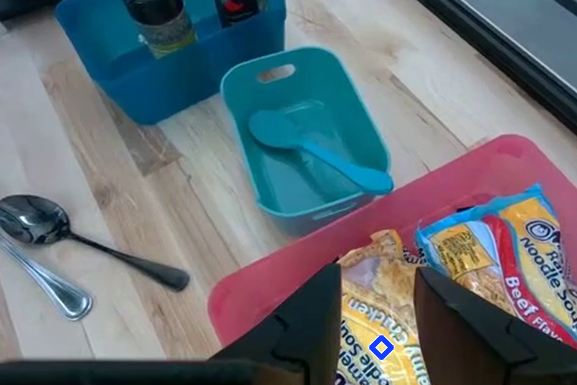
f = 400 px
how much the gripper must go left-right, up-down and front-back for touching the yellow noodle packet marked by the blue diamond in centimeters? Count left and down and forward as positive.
[-1.4, +11.0, +10.8]
